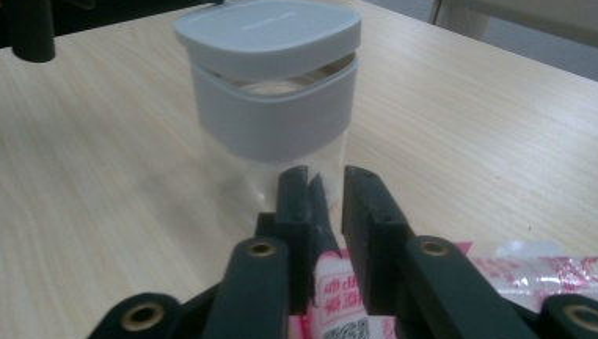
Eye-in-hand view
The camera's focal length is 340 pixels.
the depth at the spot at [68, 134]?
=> about 283 millimeters
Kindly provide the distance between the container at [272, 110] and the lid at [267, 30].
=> about 47 millimeters
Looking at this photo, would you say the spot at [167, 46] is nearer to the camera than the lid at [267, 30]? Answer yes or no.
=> no
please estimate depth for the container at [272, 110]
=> about 142 millimeters
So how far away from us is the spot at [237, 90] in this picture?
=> about 142 millimeters
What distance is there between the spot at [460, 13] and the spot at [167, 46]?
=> about 1632 millimeters
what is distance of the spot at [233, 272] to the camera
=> about 62 millimeters
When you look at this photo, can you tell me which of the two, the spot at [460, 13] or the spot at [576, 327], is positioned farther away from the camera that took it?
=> the spot at [460, 13]
